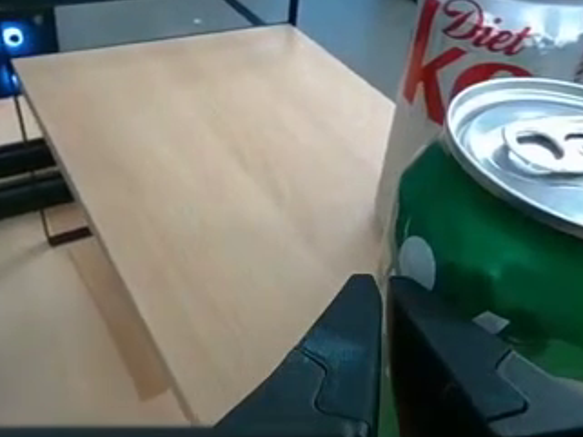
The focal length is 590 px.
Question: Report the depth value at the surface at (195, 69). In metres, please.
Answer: Approximately 0.380 metres.

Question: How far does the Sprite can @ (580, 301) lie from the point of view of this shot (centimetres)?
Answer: Approximately 8.8 centimetres.

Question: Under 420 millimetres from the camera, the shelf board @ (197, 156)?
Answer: Yes.

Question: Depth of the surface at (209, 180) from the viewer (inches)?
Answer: Approximately 11.4 inches.

